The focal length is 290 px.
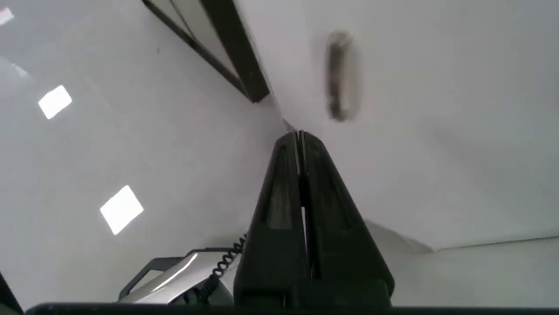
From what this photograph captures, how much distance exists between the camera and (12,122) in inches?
46.47

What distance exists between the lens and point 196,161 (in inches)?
39.74

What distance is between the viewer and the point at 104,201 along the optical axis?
0.999 metres

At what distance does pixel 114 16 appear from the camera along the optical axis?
1.328 m

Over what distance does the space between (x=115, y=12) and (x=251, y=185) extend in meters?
1.110

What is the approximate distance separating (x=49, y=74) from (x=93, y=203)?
68.8cm

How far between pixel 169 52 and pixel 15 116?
0.708m

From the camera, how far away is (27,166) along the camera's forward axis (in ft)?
3.578

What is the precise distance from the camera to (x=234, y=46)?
0.842m

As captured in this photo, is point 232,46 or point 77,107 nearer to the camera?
point 232,46

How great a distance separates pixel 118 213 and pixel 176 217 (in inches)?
8.43

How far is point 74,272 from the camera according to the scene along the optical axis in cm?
91.8

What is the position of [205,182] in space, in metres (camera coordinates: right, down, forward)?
(-0.249, 0.090, 0.975)

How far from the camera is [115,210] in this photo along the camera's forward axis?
982 mm

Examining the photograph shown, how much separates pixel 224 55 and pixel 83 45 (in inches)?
33.63

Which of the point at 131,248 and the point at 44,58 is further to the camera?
the point at 44,58

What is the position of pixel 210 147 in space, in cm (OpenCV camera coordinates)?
(-24.5, -3.1, 101.9)

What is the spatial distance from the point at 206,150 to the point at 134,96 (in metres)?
0.415

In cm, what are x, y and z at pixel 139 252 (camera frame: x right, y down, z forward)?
(-45.6, 31.6, 92.6)

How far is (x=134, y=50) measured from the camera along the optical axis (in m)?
1.238
